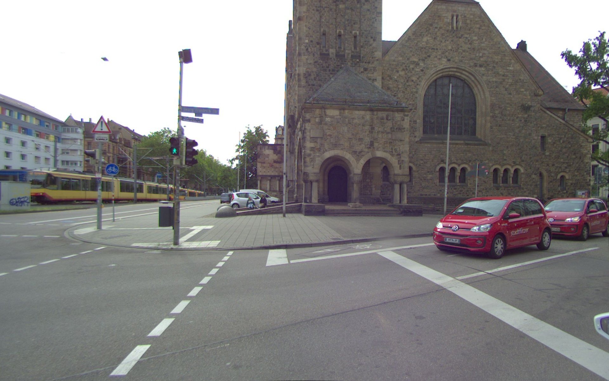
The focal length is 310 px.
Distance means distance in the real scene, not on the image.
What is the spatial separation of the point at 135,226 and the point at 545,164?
35909 mm

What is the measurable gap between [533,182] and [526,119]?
6151 millimetres

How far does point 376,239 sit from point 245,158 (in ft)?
136

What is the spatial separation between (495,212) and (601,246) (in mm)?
4049

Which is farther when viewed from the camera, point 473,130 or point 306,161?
point 473,130

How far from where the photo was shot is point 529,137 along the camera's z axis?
29532 mm

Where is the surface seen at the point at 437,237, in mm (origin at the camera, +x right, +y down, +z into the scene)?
(3447, 1127, 8244)

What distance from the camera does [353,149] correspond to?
20218 millimetres

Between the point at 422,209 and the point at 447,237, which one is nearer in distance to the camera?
the point at 447,237

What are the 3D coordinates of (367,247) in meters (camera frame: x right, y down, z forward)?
(1.75, 1.51, 8.98)

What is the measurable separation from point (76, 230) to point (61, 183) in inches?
1074

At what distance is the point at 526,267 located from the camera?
6.49m

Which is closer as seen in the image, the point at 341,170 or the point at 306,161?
the point at 306,161

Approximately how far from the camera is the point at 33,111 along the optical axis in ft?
233

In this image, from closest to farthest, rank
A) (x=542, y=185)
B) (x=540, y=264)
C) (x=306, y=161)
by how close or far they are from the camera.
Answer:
(x=540, y=264) → (x=306, y=161) → (x=542, y=185)

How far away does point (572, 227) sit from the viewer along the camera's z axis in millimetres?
10737

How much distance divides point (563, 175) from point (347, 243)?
32.6 meters

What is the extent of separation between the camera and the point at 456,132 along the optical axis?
2958cm

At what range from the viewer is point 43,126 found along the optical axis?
7491 cm

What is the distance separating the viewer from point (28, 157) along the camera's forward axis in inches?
2765

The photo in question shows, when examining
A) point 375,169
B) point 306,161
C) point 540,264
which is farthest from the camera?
point 375,169

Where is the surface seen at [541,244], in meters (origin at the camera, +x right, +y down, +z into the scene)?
(6.57, 1.39, 8.72)

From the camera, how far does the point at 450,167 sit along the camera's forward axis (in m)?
29.2
